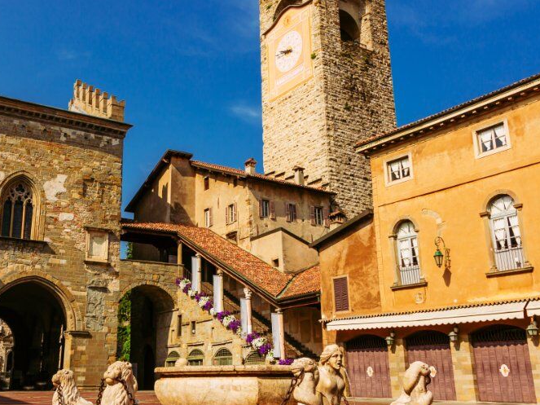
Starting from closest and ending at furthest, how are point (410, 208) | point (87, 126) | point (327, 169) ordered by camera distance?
1. point (410, 208)
2. point (87, 126)
3. point (327, 169)

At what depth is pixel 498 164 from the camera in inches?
766

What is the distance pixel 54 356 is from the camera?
1128 inches

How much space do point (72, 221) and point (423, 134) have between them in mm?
14813

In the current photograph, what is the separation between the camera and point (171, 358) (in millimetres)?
27997

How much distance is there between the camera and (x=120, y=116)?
28.4 metres

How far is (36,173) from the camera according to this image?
25244 millimetres

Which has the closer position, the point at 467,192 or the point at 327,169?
the point at 467,192

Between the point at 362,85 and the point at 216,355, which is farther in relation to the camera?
the point at 362,85

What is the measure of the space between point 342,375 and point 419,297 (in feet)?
42.7

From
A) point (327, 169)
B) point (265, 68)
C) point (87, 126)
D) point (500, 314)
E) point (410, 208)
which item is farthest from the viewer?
point (265, 68)

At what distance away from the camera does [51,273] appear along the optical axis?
2464 cm

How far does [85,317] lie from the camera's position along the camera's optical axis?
2514 centimetres

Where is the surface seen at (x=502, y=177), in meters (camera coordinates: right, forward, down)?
(6.91, 19.30, -0.78)

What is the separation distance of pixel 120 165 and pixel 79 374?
31.2ft

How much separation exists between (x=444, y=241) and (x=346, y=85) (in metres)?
19.7

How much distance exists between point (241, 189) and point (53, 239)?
11.3 m

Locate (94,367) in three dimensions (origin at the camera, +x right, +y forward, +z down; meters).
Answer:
(-7.33, 24.81, 6.89)

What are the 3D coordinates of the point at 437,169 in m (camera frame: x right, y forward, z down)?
(5.51, 21.04, -1.13)

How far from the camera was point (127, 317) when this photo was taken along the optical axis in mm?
26708

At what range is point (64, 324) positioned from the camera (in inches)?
1009

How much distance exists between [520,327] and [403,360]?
408 cm

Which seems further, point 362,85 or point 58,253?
point 362,85
